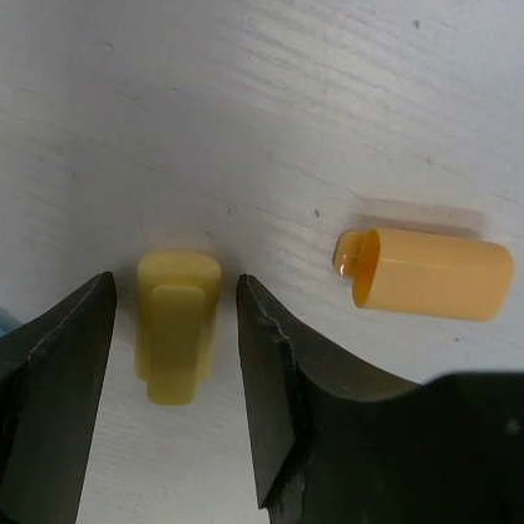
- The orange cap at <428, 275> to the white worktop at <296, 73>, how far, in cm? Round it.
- Approx. 6 cm
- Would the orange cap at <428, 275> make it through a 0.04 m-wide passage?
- Yes
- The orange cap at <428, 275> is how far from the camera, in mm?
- Approx. 132 mm
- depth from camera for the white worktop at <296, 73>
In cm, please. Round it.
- Approx. 13 cm
